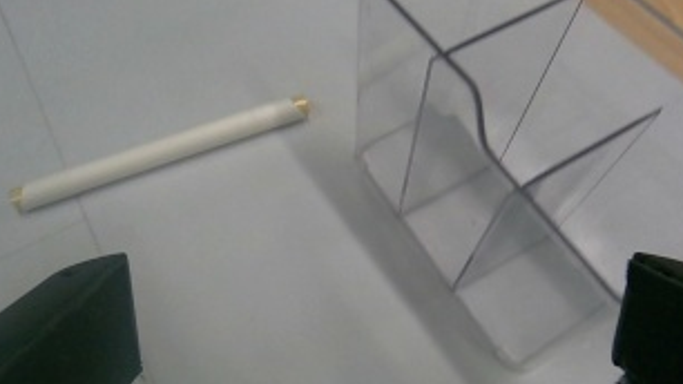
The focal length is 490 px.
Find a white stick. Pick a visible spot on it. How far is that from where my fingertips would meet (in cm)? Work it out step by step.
Where the fingertips would meet: at (367, 268), depth ≈ 11.2 cm
White stick: at (159, 150), depth ≈ 23.1 cm
Ahead = object depth − fingertip depth = 23.1 − 11.2 = 11.9 cm
Right of the fingertips ≈ -9.0 cm
Down from the fingertips ≈ -4.9 cm
Total distance = √(ahead² + right² + down²) = √(11.9² + (-9.0)² + (-4.9)²) = 15.7 cm
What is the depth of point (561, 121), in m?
0.246
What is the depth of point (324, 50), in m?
0.270
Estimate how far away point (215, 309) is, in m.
0.208
